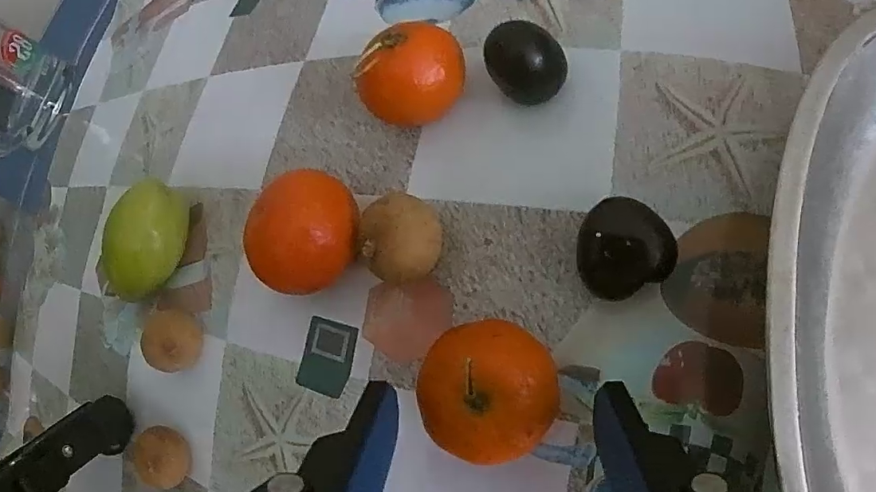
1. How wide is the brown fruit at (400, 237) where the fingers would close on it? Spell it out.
Twenty-four millimetres.
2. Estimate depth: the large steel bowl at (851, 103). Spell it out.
One hundred eleven millimetres.
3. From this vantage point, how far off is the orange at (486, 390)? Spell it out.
One hundred thirteen millimetres.
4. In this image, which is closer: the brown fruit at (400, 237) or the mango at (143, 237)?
The brown fruit.
